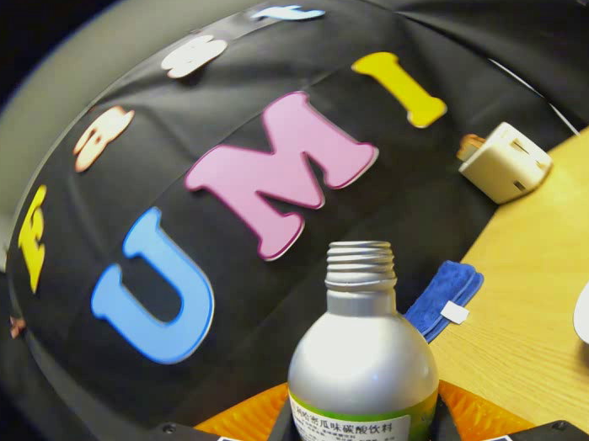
- Give the depth of pixel 407,342 relative to the camera. (Unit: centimetres)
- Around 8.0 centimetres.
- Identify the one closer to the camera: pixel 443,279 or pixel 336,407.
- Should be pixel 336,407.
- How far is it from pixel 443,279 over to pixel 158,135 in centimetres?
- Somewhere around 85.8 centimetres.
- Say the depth of pixel 480,173. (Unit: centimetres)
- 56.2 centimetres.
